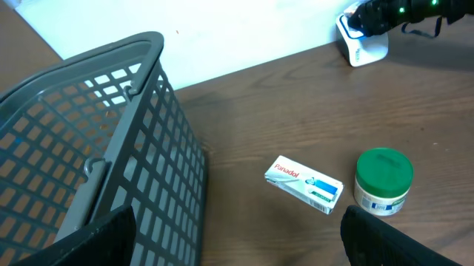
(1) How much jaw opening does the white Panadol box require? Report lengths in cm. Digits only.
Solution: 5.2
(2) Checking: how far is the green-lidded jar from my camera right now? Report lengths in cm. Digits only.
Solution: 30.7
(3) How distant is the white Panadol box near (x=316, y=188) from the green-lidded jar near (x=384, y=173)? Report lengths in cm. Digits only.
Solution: 10.1
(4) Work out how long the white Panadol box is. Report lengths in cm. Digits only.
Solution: 12.1
